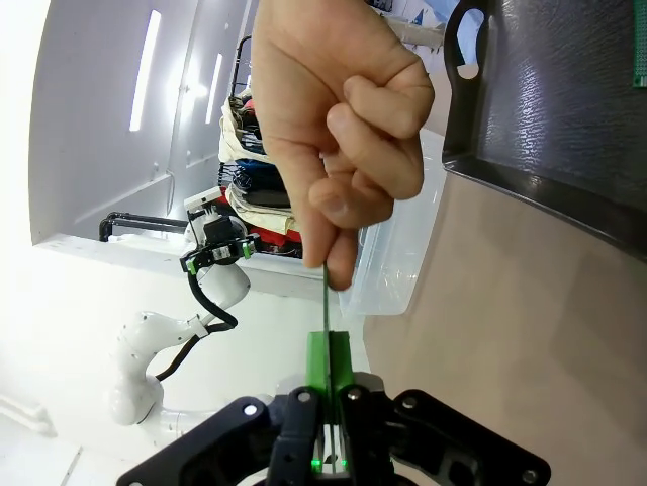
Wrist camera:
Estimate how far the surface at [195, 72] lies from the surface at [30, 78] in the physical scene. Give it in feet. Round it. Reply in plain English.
Around 10 ft.

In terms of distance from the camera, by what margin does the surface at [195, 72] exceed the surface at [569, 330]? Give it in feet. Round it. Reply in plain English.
12 ft.

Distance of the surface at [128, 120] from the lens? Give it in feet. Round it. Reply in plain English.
9 ft or so.

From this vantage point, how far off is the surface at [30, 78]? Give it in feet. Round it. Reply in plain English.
4 ft, roughly.

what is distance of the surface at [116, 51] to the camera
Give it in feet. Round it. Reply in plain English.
Roughly 7 ft.

